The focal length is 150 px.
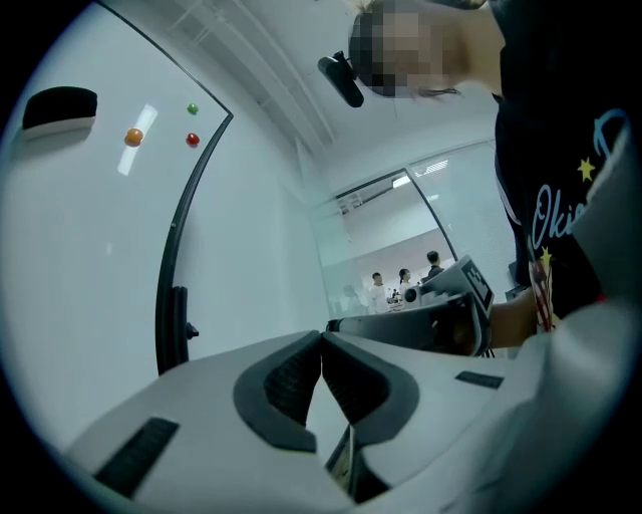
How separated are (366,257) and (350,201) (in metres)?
1.257

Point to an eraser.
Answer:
(59, 105)

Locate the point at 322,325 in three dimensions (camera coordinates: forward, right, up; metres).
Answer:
(1.003, 0.015, -0.483)

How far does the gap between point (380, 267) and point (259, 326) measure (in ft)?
8.874

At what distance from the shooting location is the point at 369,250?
2833mm

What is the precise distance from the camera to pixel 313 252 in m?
1.287

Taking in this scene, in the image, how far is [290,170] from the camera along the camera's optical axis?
4.770 feet

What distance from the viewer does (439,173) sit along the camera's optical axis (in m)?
1.119

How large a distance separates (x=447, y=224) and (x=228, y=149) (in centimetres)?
166.9

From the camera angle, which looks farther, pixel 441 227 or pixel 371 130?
pixel 371 130

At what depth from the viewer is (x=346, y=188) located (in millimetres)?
1547

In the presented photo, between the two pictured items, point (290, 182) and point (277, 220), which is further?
point (290, 182)

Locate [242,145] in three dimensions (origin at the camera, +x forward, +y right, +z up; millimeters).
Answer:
(809, -522, 750)

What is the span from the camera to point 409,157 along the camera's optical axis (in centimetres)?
132.2

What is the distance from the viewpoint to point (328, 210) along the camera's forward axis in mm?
983

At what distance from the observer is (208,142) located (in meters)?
0.547

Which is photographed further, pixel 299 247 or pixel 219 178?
pixel 299 247

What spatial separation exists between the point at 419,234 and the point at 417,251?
0.336 metres
